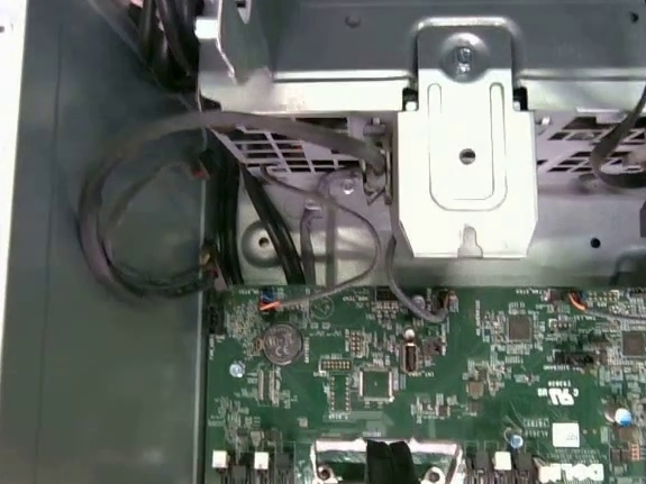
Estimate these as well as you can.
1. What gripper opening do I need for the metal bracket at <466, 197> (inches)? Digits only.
1.9
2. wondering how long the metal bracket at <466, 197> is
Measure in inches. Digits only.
3.2
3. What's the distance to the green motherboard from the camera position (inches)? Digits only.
8.9
